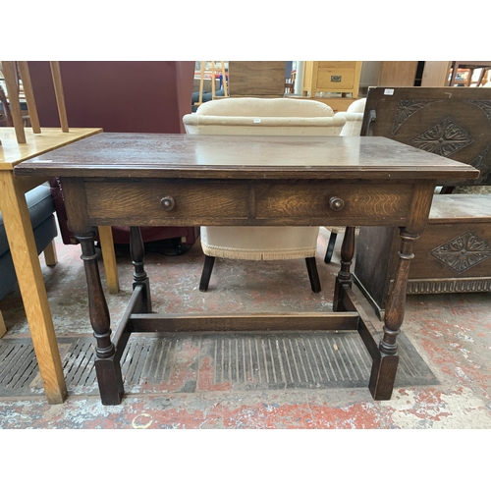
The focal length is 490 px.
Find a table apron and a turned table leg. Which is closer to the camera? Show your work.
Table apron: pixel (247, 203), depth ≈ 124.7 cm
Turned table leg: pixel (101, 327), depth ≈ 140.6 cm
Depths: 124.7 < 140.6
Answer: table apron
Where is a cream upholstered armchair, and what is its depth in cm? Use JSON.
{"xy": [261, 125], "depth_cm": 170.5}
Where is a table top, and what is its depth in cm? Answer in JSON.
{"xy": [243, 156], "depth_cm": 128.0}
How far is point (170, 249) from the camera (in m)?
2.492
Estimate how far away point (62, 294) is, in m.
2.053
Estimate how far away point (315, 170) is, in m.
1.173
